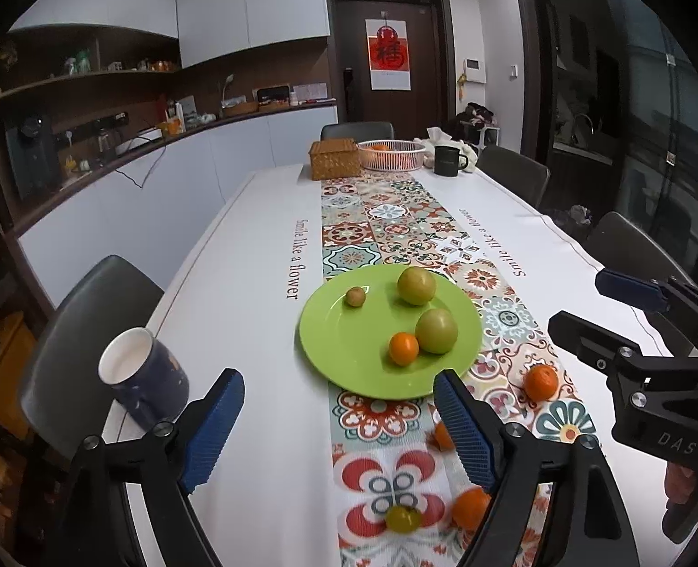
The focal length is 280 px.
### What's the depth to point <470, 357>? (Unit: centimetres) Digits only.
27.4

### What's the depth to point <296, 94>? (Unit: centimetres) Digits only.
169.6

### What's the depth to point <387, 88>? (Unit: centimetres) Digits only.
189.5

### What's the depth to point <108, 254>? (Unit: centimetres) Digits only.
72.6

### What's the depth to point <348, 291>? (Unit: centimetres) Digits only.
36.1

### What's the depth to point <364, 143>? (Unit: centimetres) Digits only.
99.4

